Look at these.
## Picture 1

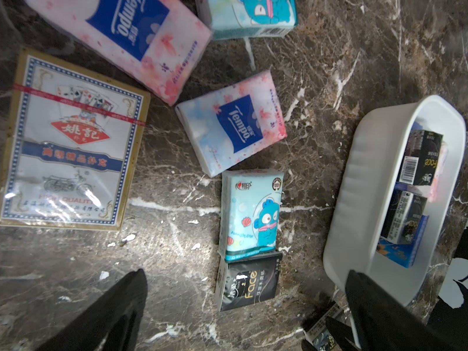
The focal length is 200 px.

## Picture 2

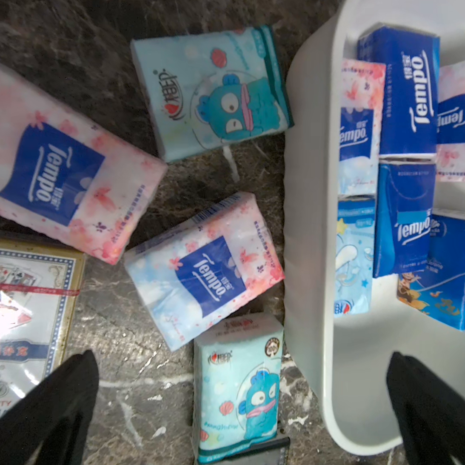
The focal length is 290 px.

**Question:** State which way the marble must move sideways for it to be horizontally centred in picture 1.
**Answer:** Left

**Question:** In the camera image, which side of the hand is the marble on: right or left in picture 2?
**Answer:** Left

